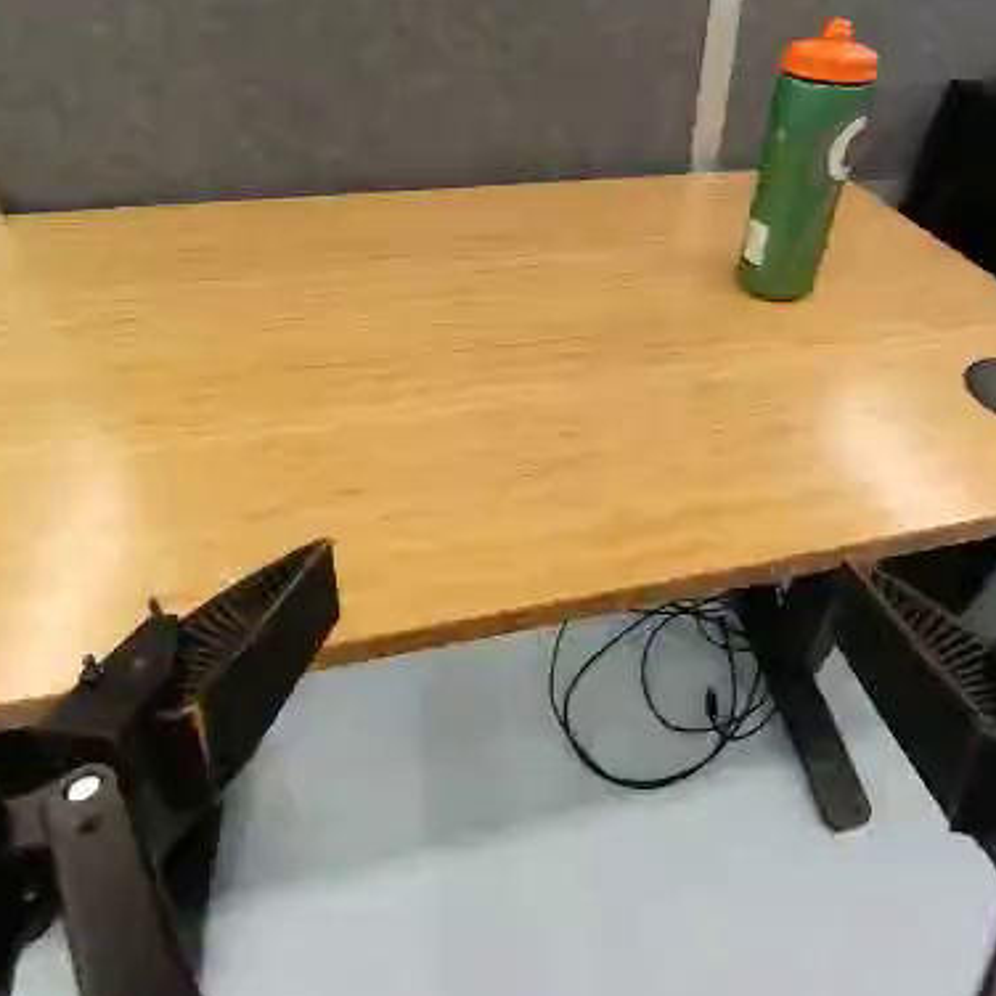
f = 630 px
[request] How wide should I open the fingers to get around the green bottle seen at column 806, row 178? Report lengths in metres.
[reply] 0.072m
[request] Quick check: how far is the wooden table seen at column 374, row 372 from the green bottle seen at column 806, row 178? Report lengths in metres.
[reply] 0.380m
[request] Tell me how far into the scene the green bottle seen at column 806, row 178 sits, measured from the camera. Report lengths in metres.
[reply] 0.512m
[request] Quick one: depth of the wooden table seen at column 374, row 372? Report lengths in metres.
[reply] 0.491m
